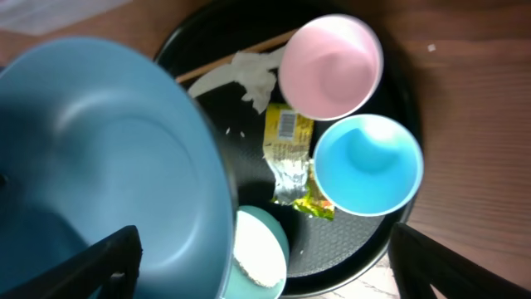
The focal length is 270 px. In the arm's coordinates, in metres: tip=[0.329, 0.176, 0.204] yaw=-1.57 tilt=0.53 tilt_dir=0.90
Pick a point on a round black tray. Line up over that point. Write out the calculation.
Round black tray: pixel (338, 247)
Spot straight below the gripper: (343, 165)
Error right in the image ≈ -0.007 m
Error up in the image ≈ -0.100 m
Image right, in the arm's axes = (cos(yaw), sin(yaw)) = (cos(-1.57), sin(-1.57)) = (0.001, -1.000)
Image up, in the arm's axes = (-sin(yaw), cos(yaw)) = (1.000, 0.001)
Move = error right × image right + error up × image up = -0.007 × (0.001, -1.000) + (-0.100) × (1.000, 0.001) = (-0.100, 0.007) m
Goal = tip + move = (0.329, 0.176) + (-0.100, 0.007) = (0.229, 0.183) m
Distance to move = √((-0.100)² + 0.007²) = 0.100 m
Lined up already (within 0.02 m)? 0.100 ≥ 0.02, so no
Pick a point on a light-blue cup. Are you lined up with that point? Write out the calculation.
Light-blue cup: pixel (367, 154)
Spot straight below the gripper: (343, 165)
Error right in the image ≈ 0.020 m
Error up in the image ≈ 0.008 m
Image right, in the arm's axes = (cos(yaw), sin(yaw)) = (cos(-1.57), sin(-1.57)) = (0.001, -1.000)
Image up, in the arm's axes = (-sin(yaw), cos(yaw)) = (1.000, 0.001)
Move = error right × image right + error up × image up = 0.020 × (0.001, -1.000) + 0.008 × (1.000, 0.001) = (0.008, -0.020) m
Goal = tip + move = (0.329, 0.176) + (0.008, -0.020) = (0.337, 0.156) m
Distance to move = √(0.008² + (-0.020)²) = 0.022 m
Lined up (within 0.02 m)? 0.022 ≥ 0.02, so no
